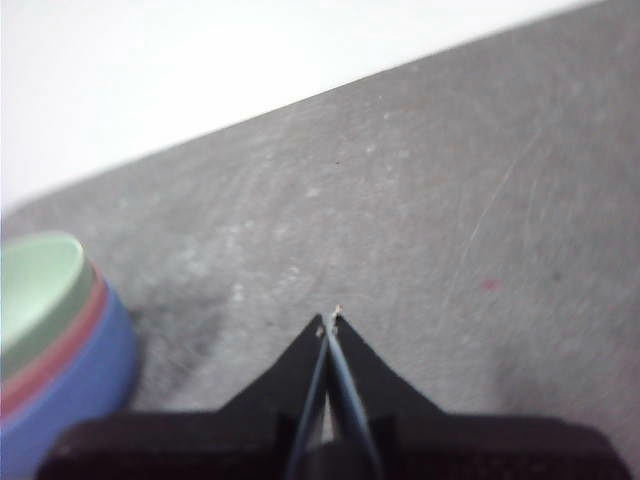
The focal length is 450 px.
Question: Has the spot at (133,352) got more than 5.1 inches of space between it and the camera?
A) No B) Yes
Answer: B

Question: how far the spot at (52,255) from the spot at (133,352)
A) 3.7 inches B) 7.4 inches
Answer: A

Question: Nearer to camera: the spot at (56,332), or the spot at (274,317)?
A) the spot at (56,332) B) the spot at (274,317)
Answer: A

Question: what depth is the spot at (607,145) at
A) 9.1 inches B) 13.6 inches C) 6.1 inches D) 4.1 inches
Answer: B

